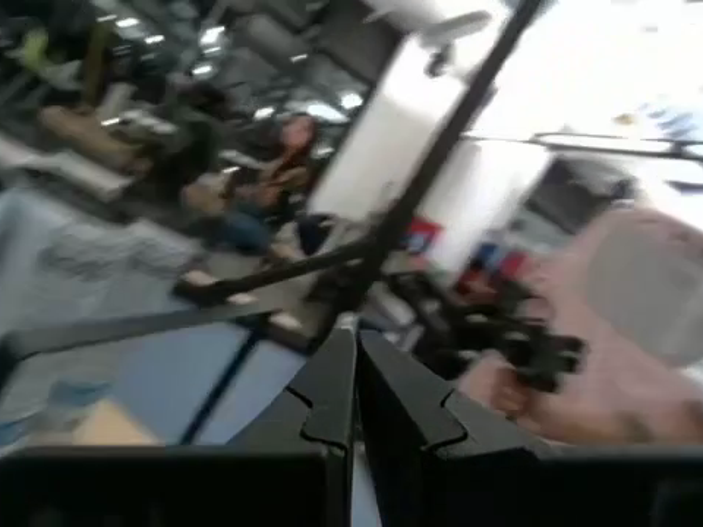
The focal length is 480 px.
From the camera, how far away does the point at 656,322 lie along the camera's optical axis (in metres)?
1.650

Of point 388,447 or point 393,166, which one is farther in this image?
point 393,166

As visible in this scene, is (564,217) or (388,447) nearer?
(388,447)

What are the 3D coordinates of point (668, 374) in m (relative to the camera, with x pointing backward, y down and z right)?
(-1.537, 0.342, 0.972)

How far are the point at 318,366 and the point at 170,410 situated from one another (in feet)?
1.420

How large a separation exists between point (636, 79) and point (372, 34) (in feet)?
5.714

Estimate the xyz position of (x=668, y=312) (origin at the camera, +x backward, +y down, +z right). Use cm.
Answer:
(-164.2, 16.2, 103.8)

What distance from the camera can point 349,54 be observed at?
3526mm

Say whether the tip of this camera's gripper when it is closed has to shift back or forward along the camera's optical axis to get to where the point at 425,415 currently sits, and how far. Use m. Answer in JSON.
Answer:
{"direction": "back", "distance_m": 0.043}

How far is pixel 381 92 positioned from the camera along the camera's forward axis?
11.815ft

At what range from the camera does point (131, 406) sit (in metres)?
0.430

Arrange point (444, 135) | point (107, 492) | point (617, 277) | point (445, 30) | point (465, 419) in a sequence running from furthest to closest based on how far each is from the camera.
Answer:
point (445, 30) > point (617, 277) > point (444, 135) > point (465, 419) > point (107, 492)

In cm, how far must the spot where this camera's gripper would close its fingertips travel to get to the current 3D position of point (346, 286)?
70.9

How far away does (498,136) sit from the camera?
3.625 m

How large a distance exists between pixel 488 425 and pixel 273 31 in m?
3.785

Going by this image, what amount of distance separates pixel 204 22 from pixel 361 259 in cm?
317.9

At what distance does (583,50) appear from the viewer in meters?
2.914

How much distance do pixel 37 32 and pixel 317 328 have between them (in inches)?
119.02

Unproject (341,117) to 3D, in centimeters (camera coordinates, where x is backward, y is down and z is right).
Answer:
(-358.3, -109.5, -8.0)

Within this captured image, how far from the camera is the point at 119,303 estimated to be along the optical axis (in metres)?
0.244

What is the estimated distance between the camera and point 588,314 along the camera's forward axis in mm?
1828

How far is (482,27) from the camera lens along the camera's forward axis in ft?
10.444

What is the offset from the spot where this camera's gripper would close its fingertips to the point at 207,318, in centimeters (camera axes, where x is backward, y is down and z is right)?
(-13.3, 0.9, -7.6)

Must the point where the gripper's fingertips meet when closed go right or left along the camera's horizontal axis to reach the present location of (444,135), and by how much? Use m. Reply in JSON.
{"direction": "right", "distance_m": 0.142}

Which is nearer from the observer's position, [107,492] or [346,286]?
[107,492]

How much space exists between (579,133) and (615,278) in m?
1.946

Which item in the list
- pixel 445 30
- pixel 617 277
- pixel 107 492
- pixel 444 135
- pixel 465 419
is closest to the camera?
pixel 107 492
